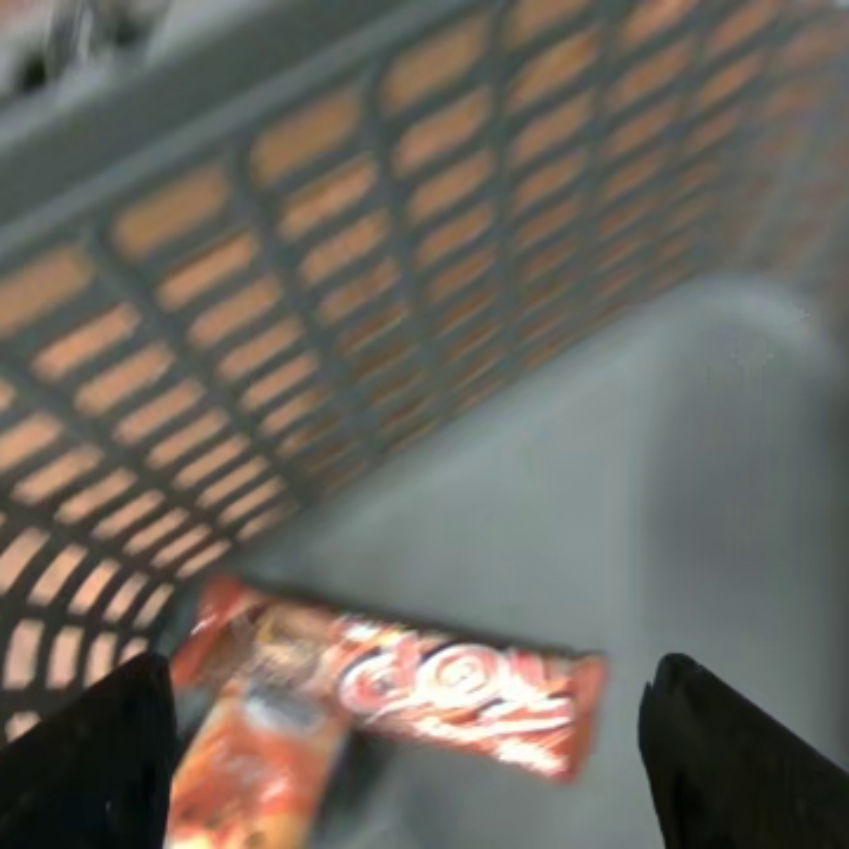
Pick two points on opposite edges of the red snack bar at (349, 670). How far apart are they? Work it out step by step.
True size: about 17.2 cm
Endpoints: (192, 637), (592, 721)
Size in pixels = sqrt((592 - 192)^2 + (721 - 637)^2) = 409 px
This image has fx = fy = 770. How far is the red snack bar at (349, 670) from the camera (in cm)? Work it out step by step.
Depth = focal length * true size / size in pixels = 770 * 17.2 / 409 = 32.4 cm
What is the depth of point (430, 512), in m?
0.36
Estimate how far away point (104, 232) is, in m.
0.17
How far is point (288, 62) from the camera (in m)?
0.16
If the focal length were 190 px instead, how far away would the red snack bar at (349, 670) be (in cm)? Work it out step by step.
Depth = focal length * true size / size in pixels = 190 * 17.2 / 409 = 8.0 cm
